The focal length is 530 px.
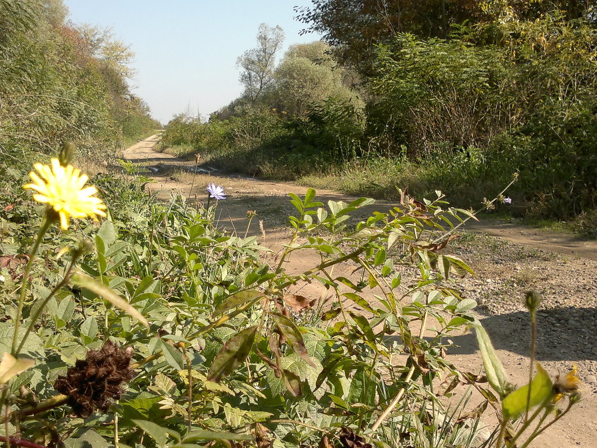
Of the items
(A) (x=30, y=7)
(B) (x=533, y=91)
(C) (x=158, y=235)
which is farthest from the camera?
(B) (x=533, y=91)

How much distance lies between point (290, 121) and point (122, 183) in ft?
42.4

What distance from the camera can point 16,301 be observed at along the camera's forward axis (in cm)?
200

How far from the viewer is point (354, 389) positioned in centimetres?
138

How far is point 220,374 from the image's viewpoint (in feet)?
3.19

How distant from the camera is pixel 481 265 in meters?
4.94

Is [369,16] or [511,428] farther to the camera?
[369,16]

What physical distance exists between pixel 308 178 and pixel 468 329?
10.4 m

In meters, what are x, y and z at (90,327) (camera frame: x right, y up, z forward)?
(-0.48, -0.24, 1.24)

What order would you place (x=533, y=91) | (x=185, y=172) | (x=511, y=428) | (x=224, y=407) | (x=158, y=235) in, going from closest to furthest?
(x=224, y=407) → (x=511, y=428) → (x=158, y=235) → (x=533, y=91) → (x=185, y=172)

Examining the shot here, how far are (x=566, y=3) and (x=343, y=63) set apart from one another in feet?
20.2

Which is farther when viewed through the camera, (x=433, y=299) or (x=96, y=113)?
(x=96, y=113)

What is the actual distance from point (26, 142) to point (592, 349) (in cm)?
589

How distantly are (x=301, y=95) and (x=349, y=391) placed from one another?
97.8 feet

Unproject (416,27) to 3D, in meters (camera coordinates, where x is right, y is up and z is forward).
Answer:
(3.11, 5.20, 14.11)

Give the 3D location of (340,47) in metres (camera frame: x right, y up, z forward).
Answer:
(1.34, 5.65, 17.14)

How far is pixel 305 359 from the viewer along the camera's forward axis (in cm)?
102

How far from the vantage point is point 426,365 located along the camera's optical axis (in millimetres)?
1421

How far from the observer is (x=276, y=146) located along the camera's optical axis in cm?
1552

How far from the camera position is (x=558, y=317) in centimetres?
381

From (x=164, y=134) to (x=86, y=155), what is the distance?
22947mm

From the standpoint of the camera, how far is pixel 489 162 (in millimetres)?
8965

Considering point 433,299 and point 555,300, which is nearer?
point 433,299
